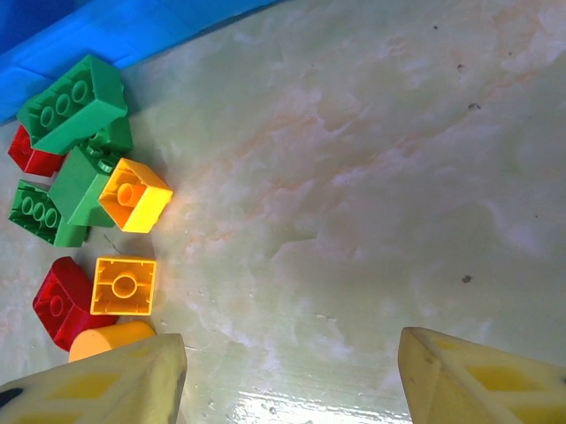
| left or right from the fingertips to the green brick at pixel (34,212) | Left. |
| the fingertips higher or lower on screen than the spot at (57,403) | Higher. |
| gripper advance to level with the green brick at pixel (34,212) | 5.9 inches. |
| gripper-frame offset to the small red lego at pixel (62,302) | Left: 5.6 inches, down: 2.8 inches, forward: 4.0 inches. |
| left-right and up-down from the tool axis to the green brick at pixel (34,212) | Left: 7.1 inches, down: 1.1 inches. |
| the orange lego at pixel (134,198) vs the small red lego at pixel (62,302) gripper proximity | The orange lego. |
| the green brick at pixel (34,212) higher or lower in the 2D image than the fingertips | Higher. |
